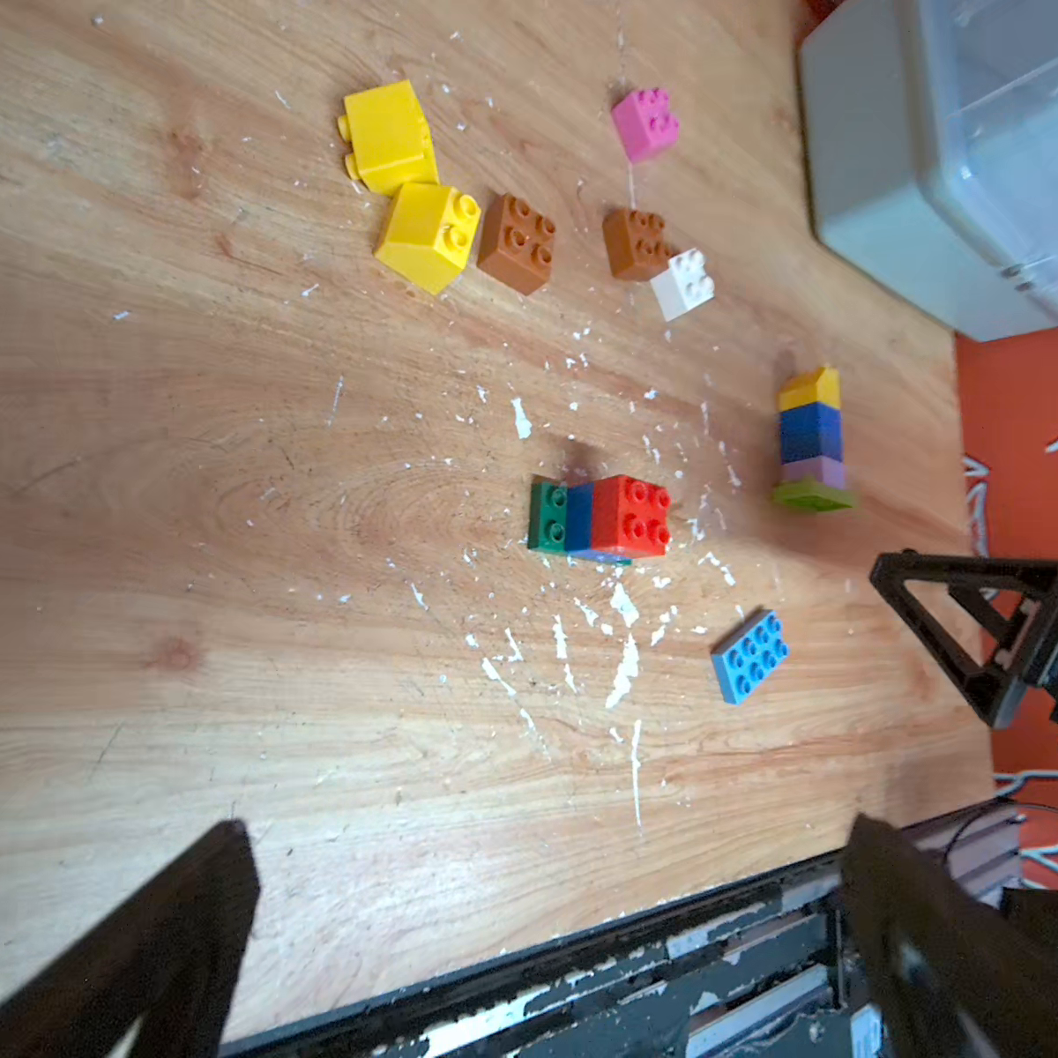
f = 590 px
If the gripper picked up the yellow brick at pixel (425,240), would it bring it closer to the camera or farther from the camera to place it at the pink brick at pixel (649,130)?
farther
Moving the yellow brick at pixel (425,240) toward the pink brick at pixel (649,130): is that a move to the left or to the right in this view?
right
Consider the blue brick at pixel (748,655). Is the small brown studded plastic brick at pixel (519,233) to its right or its left in the image?
left
which way does the blue brick at pixel (748,655) move in the image to get to the pink brick at pixel (649,130), up or down?
up
Is the yellow brick at pixel (425,240) less wide than 9cm? Answer yes or no.
Yes
To reach the blue brick at pixel (748,655), which is stationary, would the yellow brick at pixel (425,240) move closer to the camera or farther from the camera?
farther
In the picture, does the path from the yellow brick at pixel (425,240) to the blue brick at pixel (748,655) go down or up?
down
